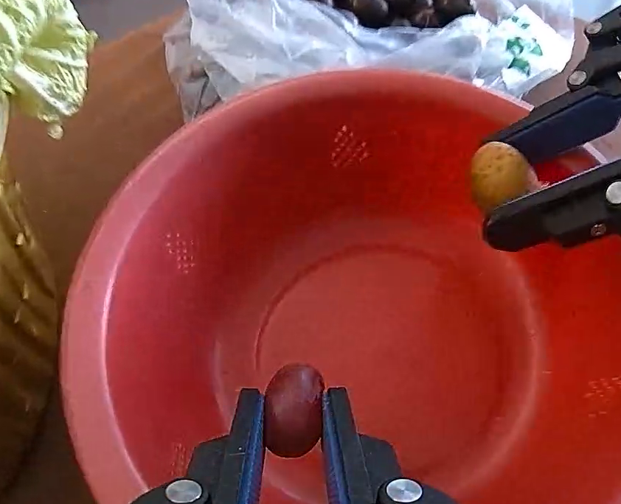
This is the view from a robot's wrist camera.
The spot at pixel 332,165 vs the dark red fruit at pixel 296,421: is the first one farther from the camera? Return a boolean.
true
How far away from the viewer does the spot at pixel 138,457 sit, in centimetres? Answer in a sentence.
Looking through the camera, the spot at pixel 138,457 is about 10.4 cm away.
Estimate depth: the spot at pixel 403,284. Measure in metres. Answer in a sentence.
The camera is separated from the spot at pixel 403,284 by 0.184 m.
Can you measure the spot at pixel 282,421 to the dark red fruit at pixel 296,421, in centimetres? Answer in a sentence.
As the crow flies, the spot at pixel 282,421 to the dark red fruit at pixel 296,421 is 0.4 cm.
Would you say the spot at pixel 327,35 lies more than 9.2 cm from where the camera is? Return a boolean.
true
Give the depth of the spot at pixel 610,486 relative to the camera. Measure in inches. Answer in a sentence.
The distance between the lens and the spot at pixel 610,486 is 3.6 in.
